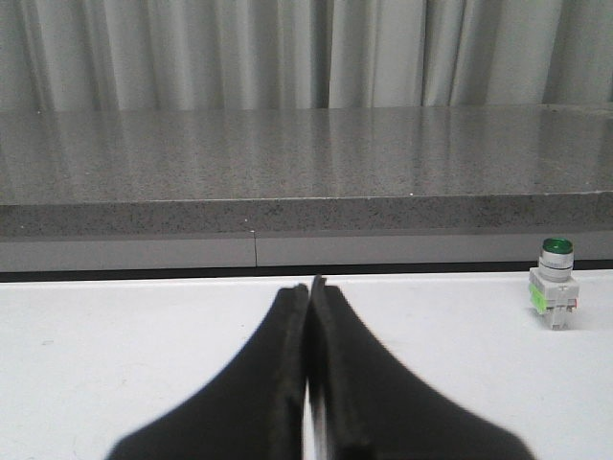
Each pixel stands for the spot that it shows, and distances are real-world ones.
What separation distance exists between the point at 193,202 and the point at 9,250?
22.0 centimetres

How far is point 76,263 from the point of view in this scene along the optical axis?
21.32 inches

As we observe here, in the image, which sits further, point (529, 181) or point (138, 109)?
point (138, 109)

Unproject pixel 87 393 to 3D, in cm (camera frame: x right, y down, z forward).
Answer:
(-17.3, 14.5, 37.3)

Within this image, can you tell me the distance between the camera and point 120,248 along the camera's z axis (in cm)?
53.5

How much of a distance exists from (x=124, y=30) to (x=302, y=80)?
41.6 centimetres

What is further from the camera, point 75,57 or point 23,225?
point 75,57

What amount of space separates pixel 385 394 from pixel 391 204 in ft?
1.47

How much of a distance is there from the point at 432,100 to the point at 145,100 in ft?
2.26

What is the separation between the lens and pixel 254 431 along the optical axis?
0.06m

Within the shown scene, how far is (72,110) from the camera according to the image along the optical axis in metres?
1.14

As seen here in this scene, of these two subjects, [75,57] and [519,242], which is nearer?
[519,242]

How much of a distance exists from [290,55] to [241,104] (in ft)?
0.54

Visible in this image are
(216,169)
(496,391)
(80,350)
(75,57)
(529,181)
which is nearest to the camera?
(496,391)

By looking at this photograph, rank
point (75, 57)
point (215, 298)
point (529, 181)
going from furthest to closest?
point (75, 57)
point (529, 181)
point (215, 298)

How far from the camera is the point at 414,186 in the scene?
538mm

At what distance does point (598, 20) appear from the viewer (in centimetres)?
111.4

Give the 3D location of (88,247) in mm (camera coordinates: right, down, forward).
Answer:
(-246, 44, 533)

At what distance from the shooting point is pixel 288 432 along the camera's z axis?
0.217ft

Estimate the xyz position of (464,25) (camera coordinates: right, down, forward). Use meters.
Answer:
(0.351, -0.410, 1.060)

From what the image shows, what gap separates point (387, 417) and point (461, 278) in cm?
50.1

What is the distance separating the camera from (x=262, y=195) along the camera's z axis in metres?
0.52

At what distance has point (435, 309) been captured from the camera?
47.6 cm
